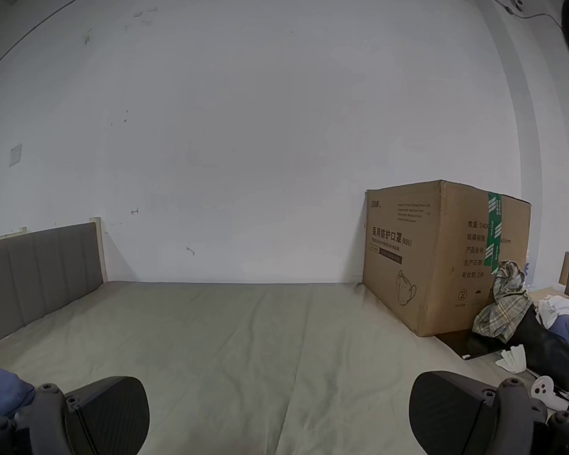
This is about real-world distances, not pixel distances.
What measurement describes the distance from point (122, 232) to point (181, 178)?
47.3 cm

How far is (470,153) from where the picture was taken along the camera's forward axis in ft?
3.902

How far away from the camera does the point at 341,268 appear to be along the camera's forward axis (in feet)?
4.020

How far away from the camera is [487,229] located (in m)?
0.599

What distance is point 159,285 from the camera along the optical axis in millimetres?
1085

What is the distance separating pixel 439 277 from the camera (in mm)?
611

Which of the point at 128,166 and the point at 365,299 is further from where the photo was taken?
the point at 128,166

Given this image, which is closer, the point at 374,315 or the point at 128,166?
the point at 374,315

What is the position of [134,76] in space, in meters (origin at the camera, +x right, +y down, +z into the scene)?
(-0.885, -0.951, 1.062)

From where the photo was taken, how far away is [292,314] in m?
0.811

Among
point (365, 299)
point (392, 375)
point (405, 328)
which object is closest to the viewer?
point (392, 375)

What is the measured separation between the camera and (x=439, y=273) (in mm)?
610

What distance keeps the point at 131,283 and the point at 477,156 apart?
2278 millimetres

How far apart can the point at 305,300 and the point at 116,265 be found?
110.3 centimetres

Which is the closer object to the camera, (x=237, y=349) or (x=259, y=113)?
(x=237, y=349)

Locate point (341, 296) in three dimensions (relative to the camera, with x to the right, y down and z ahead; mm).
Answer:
(258, 304, 996)

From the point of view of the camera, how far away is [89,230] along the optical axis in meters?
1.020

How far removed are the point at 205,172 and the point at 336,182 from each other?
0.665 m

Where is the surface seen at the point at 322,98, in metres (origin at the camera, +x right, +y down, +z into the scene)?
(0.196, -0.691, 1.136)

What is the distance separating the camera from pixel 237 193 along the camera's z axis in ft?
3.827

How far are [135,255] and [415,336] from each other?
4.568 feet

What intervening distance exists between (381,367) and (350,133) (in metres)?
1.085

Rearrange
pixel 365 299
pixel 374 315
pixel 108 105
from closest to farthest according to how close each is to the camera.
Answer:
pixel 374 315
pixel 365 299
pixel 108 105
